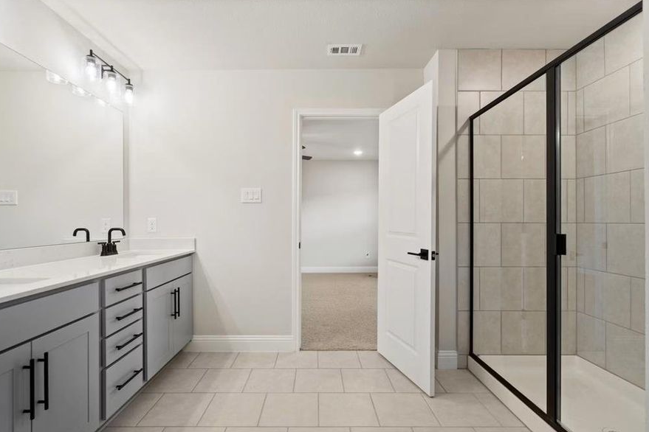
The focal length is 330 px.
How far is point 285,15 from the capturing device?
2.12 metres

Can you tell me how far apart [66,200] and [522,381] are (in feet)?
10.3

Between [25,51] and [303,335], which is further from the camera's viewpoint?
[303,335]

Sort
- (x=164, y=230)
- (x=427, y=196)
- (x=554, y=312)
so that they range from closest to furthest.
(x=554, y=312) → (x=427, y=196) → (x=164, y=230)

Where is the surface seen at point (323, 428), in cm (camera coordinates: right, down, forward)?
(0, 115, 180)

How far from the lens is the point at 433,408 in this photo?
2022 millimetres

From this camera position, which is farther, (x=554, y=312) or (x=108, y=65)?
(x=108, y=65)

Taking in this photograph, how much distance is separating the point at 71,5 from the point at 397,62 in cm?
226

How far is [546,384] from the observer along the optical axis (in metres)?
1.77

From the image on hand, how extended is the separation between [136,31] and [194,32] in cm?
40

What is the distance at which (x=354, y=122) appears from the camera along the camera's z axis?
4.52 m

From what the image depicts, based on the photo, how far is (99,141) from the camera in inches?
99.2

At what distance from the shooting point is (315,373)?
246 cm

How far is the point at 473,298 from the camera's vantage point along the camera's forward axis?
256 centimetres

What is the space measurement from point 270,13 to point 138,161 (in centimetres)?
166

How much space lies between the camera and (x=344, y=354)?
2797 mm

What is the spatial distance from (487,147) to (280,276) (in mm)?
1921

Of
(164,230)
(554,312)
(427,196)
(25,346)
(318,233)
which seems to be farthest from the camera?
(318,233)

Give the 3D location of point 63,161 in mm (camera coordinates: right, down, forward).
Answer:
(-1711, -360, 2176)

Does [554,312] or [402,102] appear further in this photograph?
[402,102]

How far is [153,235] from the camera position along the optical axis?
2843 mm

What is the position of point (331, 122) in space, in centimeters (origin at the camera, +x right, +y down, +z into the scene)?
(10, -127, 451)

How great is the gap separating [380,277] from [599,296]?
1.41 metres
